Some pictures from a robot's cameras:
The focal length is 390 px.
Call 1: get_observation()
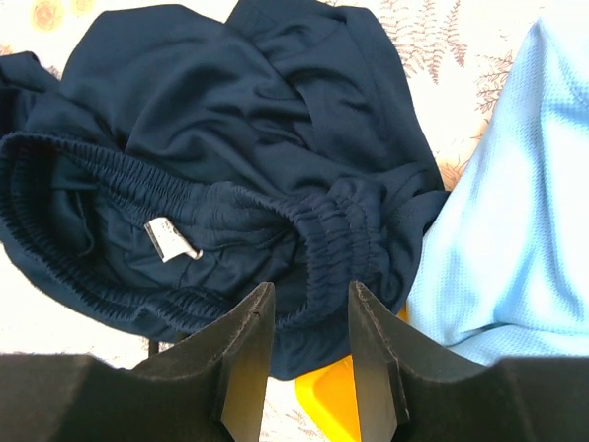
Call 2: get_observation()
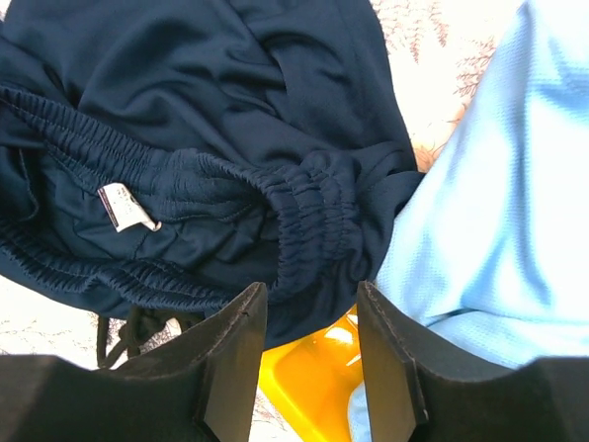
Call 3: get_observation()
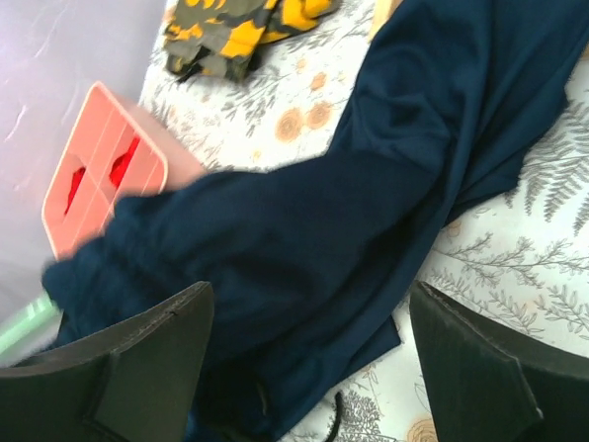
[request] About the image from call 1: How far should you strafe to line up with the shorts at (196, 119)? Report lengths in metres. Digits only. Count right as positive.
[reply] -0.084
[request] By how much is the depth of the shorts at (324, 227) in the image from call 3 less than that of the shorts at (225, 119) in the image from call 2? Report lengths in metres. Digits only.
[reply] 0.040
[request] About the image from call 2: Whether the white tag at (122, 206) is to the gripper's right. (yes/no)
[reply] No.
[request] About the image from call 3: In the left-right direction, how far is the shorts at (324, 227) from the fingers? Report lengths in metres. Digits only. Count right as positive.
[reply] 0.006
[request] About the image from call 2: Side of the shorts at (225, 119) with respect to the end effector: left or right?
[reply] left
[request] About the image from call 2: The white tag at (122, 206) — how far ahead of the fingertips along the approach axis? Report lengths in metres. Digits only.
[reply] 0.097
